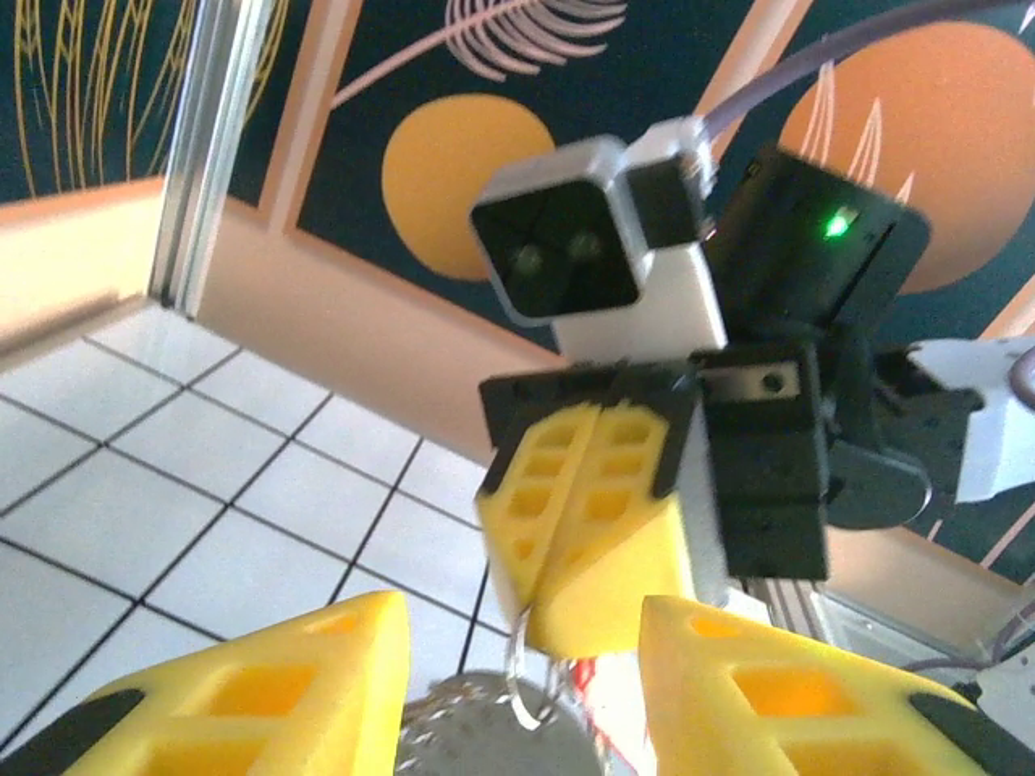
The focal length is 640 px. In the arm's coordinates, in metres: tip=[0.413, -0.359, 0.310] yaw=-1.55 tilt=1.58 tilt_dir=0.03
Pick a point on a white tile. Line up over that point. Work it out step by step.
White tile: pixel (117, 521)
Where the gripper would land: below the image
Gap right in the image ~ -0.170 m
Gap up in the image ~ 0.265 m
Image right, in the arm's axes = (cos(yaw), sin(yaw)) = (cos(-1.55), sin(-1.55)) = (0.021, -1.000)
Image up, in the arm's axes = (-sin(yaw), cos(yaw)) = (1.000, 0.021)
Move = gap right * image right + gap up * image up = -0.170 * (0.021, -1.000) + 0.265 * (1.000, 0.021) = (0.261, 0.176) m
Goal = tip + move = (0.413, -0.359) + (0.261, 0.176) = (0.674, -0.183) m
Length of the move = sqrt(0.261**2 + 0.176**2) = 0.315 m
Lined up before moving (within 0.02 m)? 0.315 >= 0.02, so no
